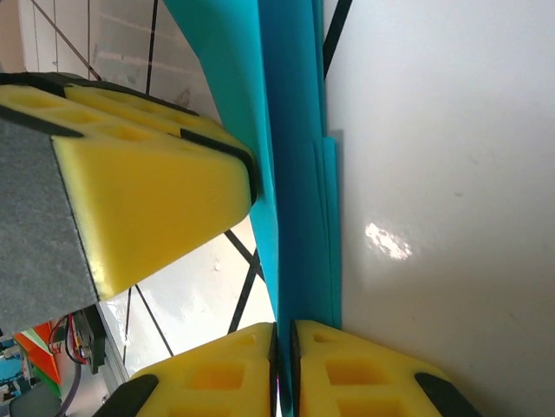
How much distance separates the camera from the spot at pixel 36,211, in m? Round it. About 0.07 metres.
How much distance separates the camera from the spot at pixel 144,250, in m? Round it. About 0.07 metres.
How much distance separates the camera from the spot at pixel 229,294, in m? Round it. About 0.13 metres.
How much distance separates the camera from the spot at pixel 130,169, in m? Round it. About 0.07 metres.
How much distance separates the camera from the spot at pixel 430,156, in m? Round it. About 0.06 metres.
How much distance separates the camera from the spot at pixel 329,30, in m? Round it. About 0.08 metres.
